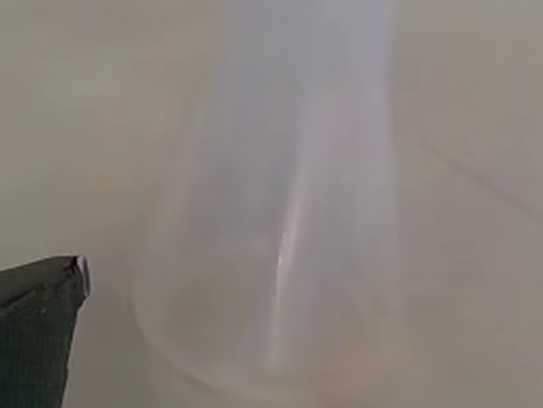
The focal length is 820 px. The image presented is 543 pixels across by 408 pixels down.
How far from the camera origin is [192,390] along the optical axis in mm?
245

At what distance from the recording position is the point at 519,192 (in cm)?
38.1

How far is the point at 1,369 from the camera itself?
77mm

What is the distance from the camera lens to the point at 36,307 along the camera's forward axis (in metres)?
0.09

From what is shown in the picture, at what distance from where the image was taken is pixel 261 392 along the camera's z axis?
9.71 inches

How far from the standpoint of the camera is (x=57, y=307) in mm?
94

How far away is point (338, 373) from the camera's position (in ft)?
0.83
